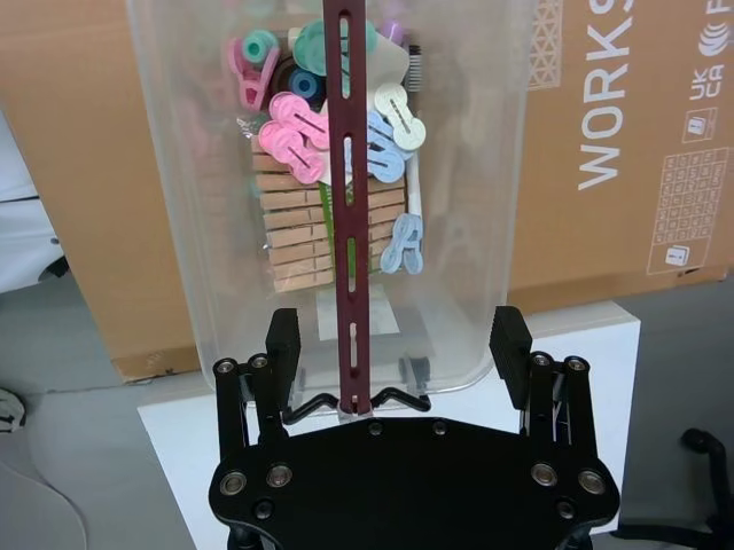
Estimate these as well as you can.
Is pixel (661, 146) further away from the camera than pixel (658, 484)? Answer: no
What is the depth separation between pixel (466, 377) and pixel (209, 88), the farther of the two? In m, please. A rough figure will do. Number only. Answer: 0.05
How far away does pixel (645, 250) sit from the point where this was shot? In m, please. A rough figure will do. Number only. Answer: 0.45
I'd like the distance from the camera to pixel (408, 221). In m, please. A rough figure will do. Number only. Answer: 0.38
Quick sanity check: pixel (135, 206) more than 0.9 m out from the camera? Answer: no
